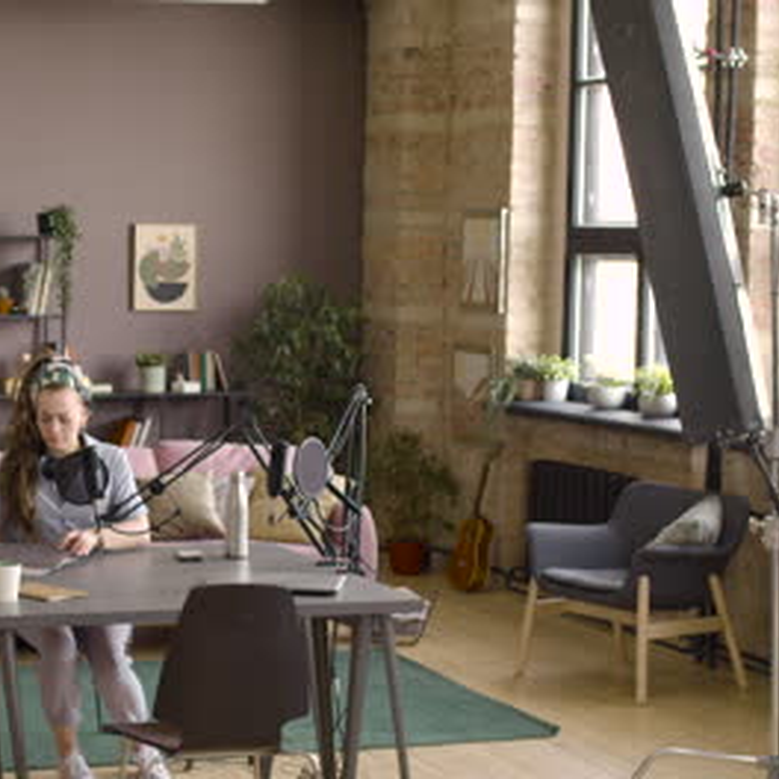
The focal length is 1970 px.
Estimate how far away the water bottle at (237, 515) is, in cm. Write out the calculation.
Edge pixels: (238, 470), (237, 560)
True size across the view: about 24.9 cm
Size in pixels = sqrt((238 - 237)^2 + (560 - 470)^2) = 90 px
Depth = focal length * true size / size in pixels = 1970 * 24.9 / 90 = 545.0 cm
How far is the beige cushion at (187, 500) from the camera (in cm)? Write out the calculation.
Edge pixels: (148, 504), (223, 504)
True size across the view: about 30.4 cm
Size in pixels = 223 - 148 = 75 px
Depth = focal length * true size / size in pixels = 1970 * 30.4 / 75 = 798.5 cm
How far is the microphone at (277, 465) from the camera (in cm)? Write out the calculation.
Edge pixels: (282, 441), (272, 496)
True size across the view: about 13.9 cm
Size in pixels = sqrt((282 - 272)^2 + (496 - 441)^2) = 56 px
Depth = focal length * true size / size in pixels = 1970 * 13.9 / 56 = 489.0 cm
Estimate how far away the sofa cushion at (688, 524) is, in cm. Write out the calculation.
Edge pixels: (653, 547), (719, 495)
True size across the view: about 31.6 cm
Size in pixels = sqrt((719 - 653)^2 + (547 - 495)^2) = 84 px
Depth = focal length * true size / size in pixels = 1970 * 31.6 / 84 = 741.1 cm
